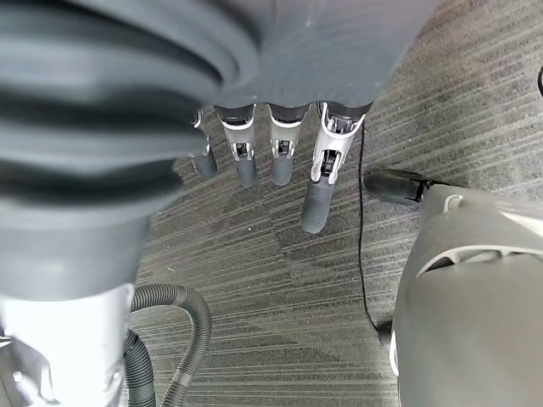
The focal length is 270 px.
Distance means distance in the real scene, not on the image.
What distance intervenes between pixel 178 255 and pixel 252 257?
259mm

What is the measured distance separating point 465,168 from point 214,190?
22.15 inches

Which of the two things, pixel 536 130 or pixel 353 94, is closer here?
pixel 353 94

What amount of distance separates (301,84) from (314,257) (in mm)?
606

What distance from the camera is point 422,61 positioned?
1.624 feet

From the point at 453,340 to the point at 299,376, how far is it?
69.2 centimetres

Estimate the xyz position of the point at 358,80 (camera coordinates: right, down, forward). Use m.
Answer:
(0.030, -0.041, 0.080)

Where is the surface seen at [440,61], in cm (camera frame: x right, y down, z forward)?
(33.0, -28.2, 48.4)

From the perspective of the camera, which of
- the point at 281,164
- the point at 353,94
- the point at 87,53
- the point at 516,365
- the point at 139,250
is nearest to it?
the point at 87,53

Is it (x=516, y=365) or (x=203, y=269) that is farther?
(x=203, y=269)

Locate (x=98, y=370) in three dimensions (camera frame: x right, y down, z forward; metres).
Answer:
(-0.041, 0.039, 0.068)

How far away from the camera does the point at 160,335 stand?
3.091 feet

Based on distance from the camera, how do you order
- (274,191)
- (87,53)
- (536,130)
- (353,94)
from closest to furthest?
1. (87,53)
2. (353,94)
3. (536,130)
4. (274,191)

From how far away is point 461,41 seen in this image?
46.7 cm

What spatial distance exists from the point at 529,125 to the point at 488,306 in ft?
1.573

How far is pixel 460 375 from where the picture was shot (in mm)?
139

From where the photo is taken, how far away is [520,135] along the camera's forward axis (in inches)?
17.93

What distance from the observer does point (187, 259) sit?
32.64 inches

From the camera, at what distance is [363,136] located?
56.0 cm

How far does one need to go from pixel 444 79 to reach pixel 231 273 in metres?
0.652

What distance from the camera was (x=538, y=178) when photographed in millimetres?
455

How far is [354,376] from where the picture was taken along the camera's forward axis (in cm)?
67.4

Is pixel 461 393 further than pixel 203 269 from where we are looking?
No
